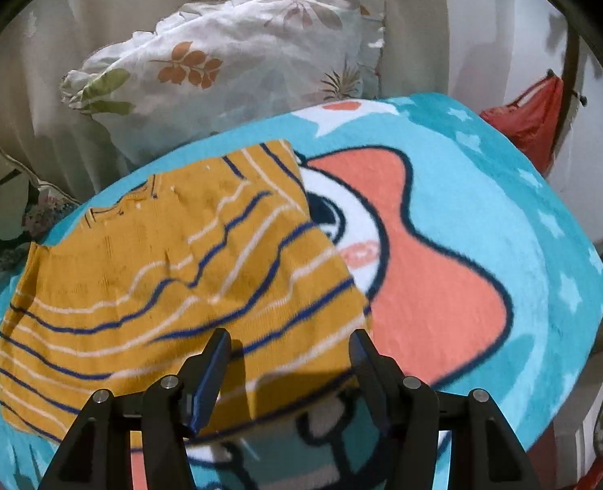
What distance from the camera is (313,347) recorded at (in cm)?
12.0

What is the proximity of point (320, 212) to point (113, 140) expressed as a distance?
34.2 centimetres

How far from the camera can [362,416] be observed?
0.13 metres

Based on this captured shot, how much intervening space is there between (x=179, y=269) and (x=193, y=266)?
0.01 meters

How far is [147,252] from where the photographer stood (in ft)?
0.54

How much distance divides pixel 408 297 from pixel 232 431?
5.91 inches

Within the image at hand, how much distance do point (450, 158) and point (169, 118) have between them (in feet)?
1.25

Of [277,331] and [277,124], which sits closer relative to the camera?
[277,331]

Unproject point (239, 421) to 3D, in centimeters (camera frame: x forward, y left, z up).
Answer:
(10.7, 3.3, -9.5)

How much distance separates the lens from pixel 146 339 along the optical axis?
14.3 centimetres

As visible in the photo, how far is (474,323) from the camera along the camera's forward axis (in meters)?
0.15

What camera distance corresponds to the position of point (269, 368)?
11.7 cm

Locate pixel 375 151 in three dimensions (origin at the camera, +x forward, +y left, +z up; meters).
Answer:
(0.271, -0.088, 0.111)

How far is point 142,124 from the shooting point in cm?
28.0

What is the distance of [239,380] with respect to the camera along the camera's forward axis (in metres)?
0.12

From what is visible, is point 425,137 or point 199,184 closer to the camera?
point 199,184

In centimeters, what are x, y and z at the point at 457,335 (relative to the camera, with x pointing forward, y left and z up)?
(14.8, -11.7, -6.3)

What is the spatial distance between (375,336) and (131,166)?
0.45m

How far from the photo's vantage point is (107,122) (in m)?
0.25

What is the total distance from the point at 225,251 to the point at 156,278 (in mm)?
54

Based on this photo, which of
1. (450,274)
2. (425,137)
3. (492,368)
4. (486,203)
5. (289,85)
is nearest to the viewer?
(492,368)

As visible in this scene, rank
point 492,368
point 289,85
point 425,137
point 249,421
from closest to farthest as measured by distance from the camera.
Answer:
point 249,421, point 492,368, point 425,137, point 289,85

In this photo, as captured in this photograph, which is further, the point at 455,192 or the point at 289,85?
the point at 289,85
